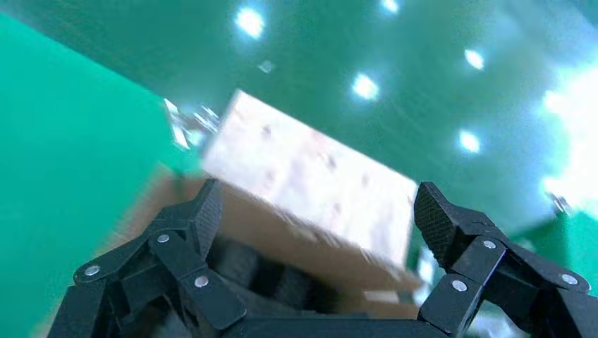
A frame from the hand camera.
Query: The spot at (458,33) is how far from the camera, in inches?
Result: 25.9in
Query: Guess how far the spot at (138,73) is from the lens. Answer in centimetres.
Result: 44.0cm
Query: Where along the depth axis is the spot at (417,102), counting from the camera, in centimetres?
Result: 57.7cm
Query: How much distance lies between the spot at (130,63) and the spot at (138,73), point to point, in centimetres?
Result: 1.9cm
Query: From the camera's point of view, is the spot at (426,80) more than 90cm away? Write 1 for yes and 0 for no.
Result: 0
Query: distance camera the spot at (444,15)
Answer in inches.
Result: 26.1in
